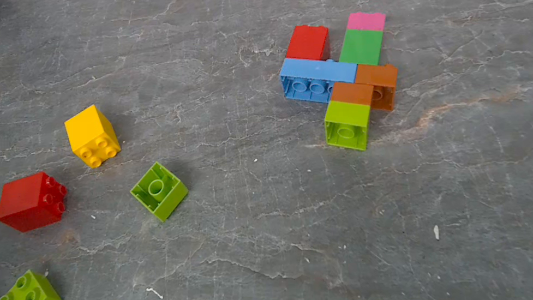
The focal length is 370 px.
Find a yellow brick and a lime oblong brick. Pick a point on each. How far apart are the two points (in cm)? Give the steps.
Yellow brick: pixel (93, 137), depth ≈ 33.2 cm
Lime oblong brick: pixel (161, 191), depth ≈ 29.6 cm
Offset in the image plane ≈ 8.1 cm
Depth offset = 33.2 - 29.6 = 3.6 cm
Distance = sqrt(offset in the image plane^2 + depth offset^2) = sqrt(8.1^2 + 3.6^2) = 8.9 cm
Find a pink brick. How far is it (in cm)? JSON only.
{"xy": [361, 21], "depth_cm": 33.2}
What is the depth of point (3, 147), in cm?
39.6
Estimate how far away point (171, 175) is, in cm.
30.2
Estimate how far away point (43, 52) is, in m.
0.475
